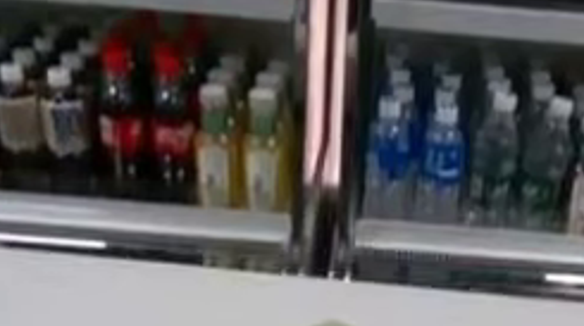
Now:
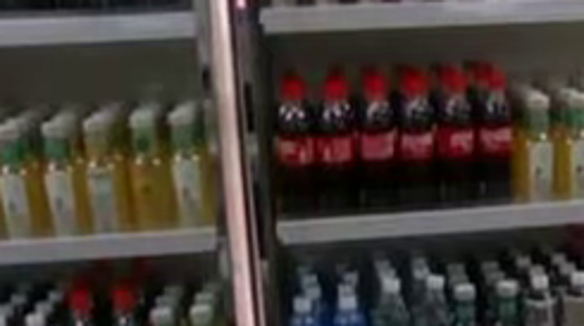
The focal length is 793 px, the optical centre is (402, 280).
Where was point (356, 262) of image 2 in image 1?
[461, 62]
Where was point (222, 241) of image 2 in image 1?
[300, 9]
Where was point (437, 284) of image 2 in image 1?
[563, 110]
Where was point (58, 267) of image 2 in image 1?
[92, 12]
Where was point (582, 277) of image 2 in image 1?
out of view
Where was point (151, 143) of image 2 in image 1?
out of view
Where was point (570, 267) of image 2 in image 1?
out of view
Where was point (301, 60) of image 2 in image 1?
out of view
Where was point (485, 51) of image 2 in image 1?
out of view
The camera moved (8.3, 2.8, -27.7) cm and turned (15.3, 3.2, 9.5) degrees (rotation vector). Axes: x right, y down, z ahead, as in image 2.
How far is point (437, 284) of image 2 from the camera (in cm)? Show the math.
Match in image 1: (563, 110)
Lens distortion: small
Corrected for the turn = (563, 110) rotated by (-15.3, -3.2, -9.5) degrees = (502, 304)
Parallax in x = 502 − 437 = 65 px
Pixels from centre = 502 − 402 = 100 px
Depth = (focal length × move right − pixels from centre × move ahead) ÷ parallax = (793 × 8.3 − 100 × (-27.7)) ÷ 65 = (6581.9 − (-2770)) ÷ 65 = 9351.9 ÷ 65 = 143.9 cm
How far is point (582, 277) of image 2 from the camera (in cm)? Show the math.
Match in image 1: out of view, so can't triangulate
Depth by eye ≈ 146.9 cm
